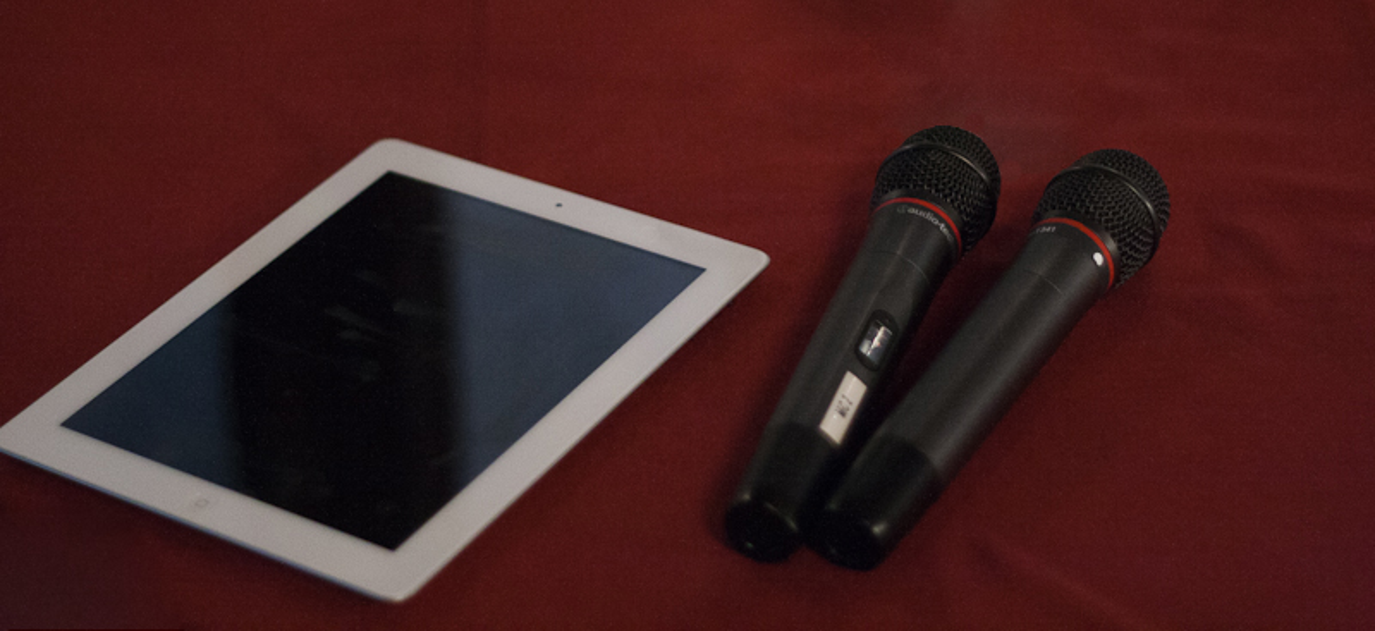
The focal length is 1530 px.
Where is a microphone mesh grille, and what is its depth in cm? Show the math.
Pixel: (1112, 203)
Edges: (1066, 171), (1161, 234)
Size in the image = √((1161 - 1066)² + (234 - 171)²) = 114 px
Actual size ≈ 4.2 cm
Depth = focal length · actual size / size in the image = 1530 · 4.2 / 114 = 56.4 cm
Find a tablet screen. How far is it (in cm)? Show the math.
Pixel: (387, 355)
Edges: (67, 427), (696, 267)
Size in the image = √((696 - 67)² + (427 - 267)²) = 649 px
Actual size ≈ 24.0 cm
Depth = focal length · actual size / size in the image = 1530 · 24.0 / 649 = 56.6 cm
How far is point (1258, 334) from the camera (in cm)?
58.4
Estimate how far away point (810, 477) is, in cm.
50.4
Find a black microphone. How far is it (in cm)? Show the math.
Pixel: (863, 330)
Edges: (746, 554), (966, 131)
Size in the image = √((966 - 746)² + (554 - 131)²) = 477 px
Actual size ≈ 16.9 cm
Depth = focal length · actual size / size in the image = 1530 · 16.9 / 477 = 54.2 cm
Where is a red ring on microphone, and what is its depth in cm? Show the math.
Pixel: (932, 208)
Edges: (889, 200), (963, 239)
Size in the image = √((963 - 889)² + (239 - 200)²) = 84 px
Actual size ≈ 3.2 cm
Depth = focal length · actual size / size in the image = 1530 · 3.2 / 84 = 58.3 cm
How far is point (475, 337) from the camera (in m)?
0.569
